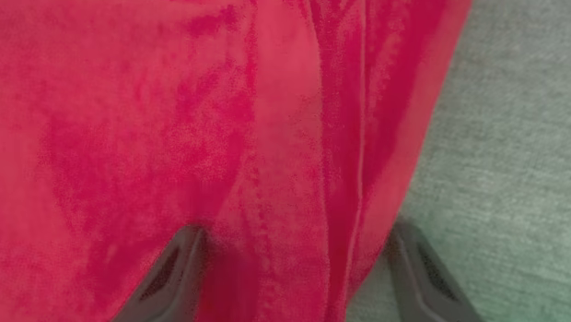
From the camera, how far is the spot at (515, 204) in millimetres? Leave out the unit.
95
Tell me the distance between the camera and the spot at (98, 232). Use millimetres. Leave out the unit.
113
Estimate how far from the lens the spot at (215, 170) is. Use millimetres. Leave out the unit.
107
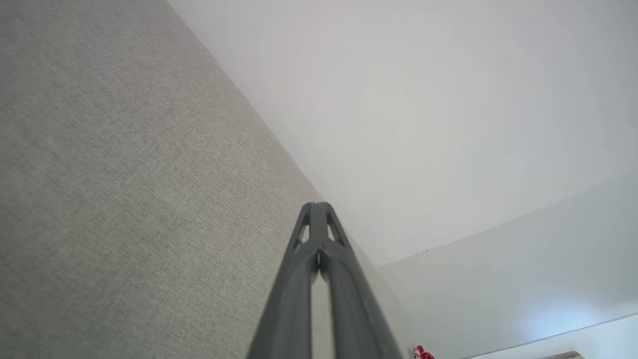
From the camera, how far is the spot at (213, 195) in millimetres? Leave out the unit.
228
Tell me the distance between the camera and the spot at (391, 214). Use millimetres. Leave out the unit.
736
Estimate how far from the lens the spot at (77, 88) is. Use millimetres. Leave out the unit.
170
